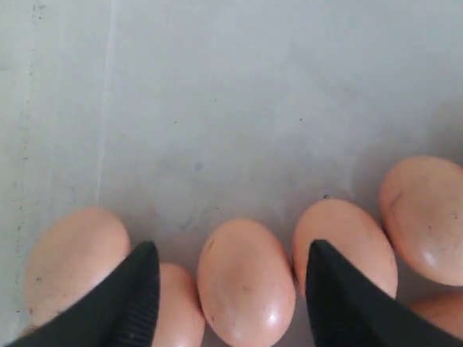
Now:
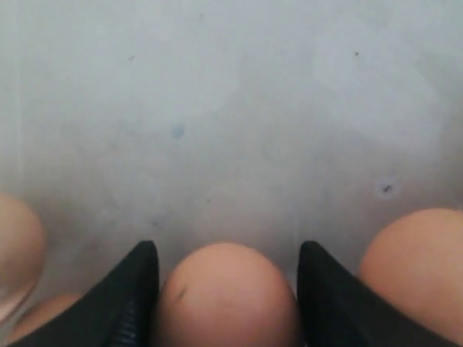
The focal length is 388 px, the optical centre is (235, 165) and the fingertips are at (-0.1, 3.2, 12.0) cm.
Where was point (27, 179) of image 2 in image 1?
[100, 199]
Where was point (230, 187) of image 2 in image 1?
[231, 198]
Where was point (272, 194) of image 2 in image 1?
[257, 200]
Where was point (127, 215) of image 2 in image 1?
[164, 222]
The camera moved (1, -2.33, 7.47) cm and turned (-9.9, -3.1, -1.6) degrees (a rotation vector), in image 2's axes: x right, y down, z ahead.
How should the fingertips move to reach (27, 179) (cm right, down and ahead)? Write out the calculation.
In image 1: (100, 199)
Lens distortion: small
Without the rotation = (100, 199) rotated by (9.9, 3.1, 1.6) degrees = (123, 128)
Parallax in x = 123 − 27 = 96 px
Pixels from centre = 123 − 235 = -112 px
Depth = (focal length × move right − pixels from centre × move ahead) ÷ parallax = (388 × 1 − (-112) × 7.47) ÷ 96 = (388 − (-836.64)) ÷ 96 = 1224.64 ÷ 96 = 12.8 cm
Right of the camera = (x − centre x) × depth ÷ focal length = (27 − 235) × 12.8 ÷ 388 = -6.9 cm
Down from the camera = (y − centre y) × depth ÷ focal length = (179 − 165) × 12.8 ÷ 388 = 0.5 cm
Offset = (right, down, depth) − fingertips = (-6.9, 0.5, 12.8) − (-0.1, 3.2, 12.0) = (-6.8, -2.7, 0.8) cm
Is that point where the fingertips would close? no
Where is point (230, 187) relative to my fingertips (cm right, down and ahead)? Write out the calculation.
In image 1: (231, 198)
Lens distortion: small
Without the rotation = (231, 198) rotated by (9.9, 3.1, 1.6) degrees = (252, 131)
Parallax in y = 131 − 187 = -56 px
Pixels from centre = 131 − 165 = -34 px
Depth = (focal length × move down − pixels from centre × move ahead) ÷ parallax = (388 × (-2.33) − (-34) × 7.47) ÷ (-56) = (-904.04 − (-253.98)) ÷ (-56) = -650.06 ÷ (-56) = 11.6 cm
Right of the camera = (x − centre x) × depth ÷ focal length = (230 − 235) × 11.6 ÷ 388 = -0.1 cm
Down from the camera = (y − centre y) × depth ÷ focal length = (187 − 165) × 11.6 ÷ 388 = 0.7 cm
Offset = (right, down, depth) − fingertips = (-0.1, 0.7, 11.6) − (-0.1, 3.2, 12.0) = (0.0, -2.5, -0.4) cm
Is that point where the fingertips would close? no
